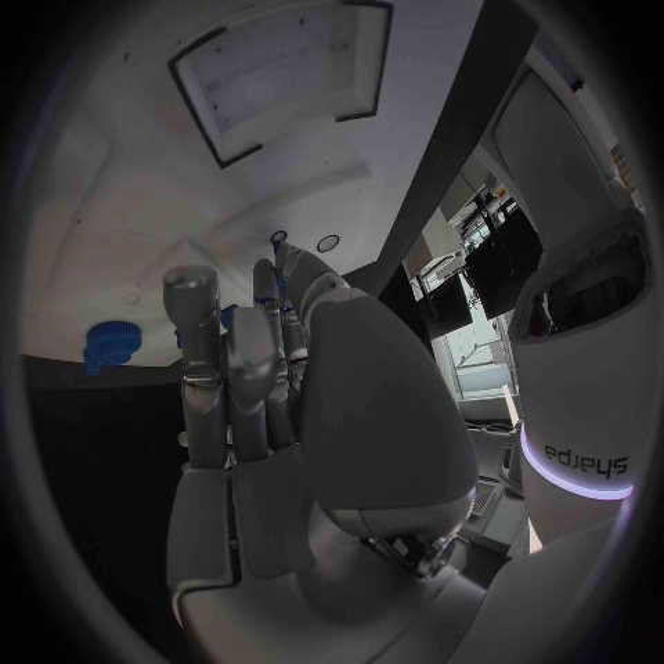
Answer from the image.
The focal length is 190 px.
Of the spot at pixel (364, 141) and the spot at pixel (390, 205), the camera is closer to the spot at pixel (364, 141).
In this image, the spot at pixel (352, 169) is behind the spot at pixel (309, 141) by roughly 2.6 cm.
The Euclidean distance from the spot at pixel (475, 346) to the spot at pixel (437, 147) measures 413.8 cm.
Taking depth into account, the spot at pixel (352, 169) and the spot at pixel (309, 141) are 3.7 cm apart.
